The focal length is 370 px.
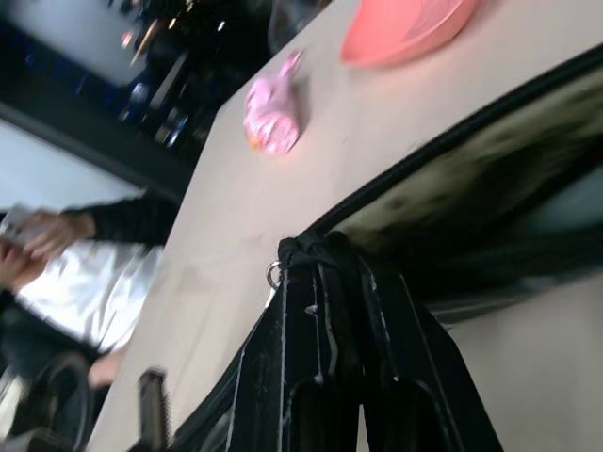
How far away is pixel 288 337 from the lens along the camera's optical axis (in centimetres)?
6.1

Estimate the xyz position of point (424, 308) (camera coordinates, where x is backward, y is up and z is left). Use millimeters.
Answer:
(-69, -15, -24)

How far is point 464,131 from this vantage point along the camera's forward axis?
0.275 ft

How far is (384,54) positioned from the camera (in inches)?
12.41

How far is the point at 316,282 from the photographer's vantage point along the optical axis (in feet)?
0.242

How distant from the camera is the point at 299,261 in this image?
0.265 ft

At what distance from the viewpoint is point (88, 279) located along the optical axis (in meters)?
0.885

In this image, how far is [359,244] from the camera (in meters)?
0.096

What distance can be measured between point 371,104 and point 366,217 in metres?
0.274

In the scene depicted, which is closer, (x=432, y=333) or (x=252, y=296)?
(x=432, y=333)

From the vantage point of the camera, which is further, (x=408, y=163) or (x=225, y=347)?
(x=225, y=347)

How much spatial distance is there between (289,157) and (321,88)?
0.296 ft

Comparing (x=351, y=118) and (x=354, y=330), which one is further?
(x=351, y=118)

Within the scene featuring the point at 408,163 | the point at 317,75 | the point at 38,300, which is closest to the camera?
the point at 408,163

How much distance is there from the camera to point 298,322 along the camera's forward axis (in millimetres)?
64

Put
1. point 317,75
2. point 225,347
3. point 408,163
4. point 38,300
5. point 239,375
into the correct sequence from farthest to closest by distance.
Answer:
1. point 38,300
2. point 317,75
3. point 225,347
4. point 408,163
5. point 239,375

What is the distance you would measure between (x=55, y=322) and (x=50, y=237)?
0.687 feet

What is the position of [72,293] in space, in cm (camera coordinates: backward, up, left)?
(-87.4, -16.0, 53.3)

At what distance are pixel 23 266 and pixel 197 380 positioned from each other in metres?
0.694

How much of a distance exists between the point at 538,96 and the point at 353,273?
5.4 cm

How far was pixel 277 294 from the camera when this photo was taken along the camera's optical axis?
7.2 cm

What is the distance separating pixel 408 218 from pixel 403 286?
0.026m

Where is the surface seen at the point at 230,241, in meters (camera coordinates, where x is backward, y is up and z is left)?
(-0.451, -0.019, 0.080)
